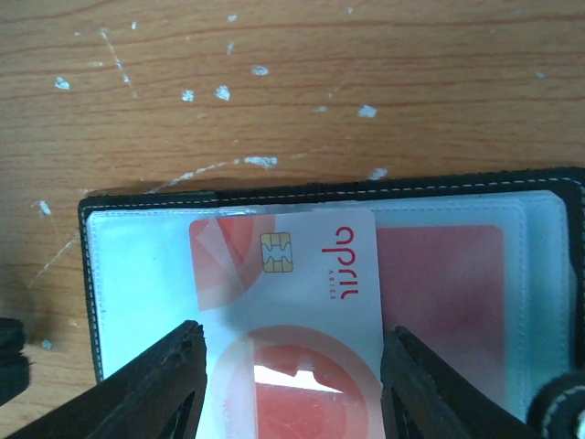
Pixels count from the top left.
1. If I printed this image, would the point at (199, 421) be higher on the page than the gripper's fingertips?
No.
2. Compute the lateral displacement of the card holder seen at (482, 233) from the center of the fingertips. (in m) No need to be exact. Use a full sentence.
Compared with the fingertips, the card holder seen at (482, 233) sits off to the side by 0.05m right.
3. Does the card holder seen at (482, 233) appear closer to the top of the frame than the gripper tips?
Yes.
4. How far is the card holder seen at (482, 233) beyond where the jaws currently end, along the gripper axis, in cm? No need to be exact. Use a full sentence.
The forward distance from the fingertips along the gripper's axis to the card holder seen at (482, 233) is 1cm.
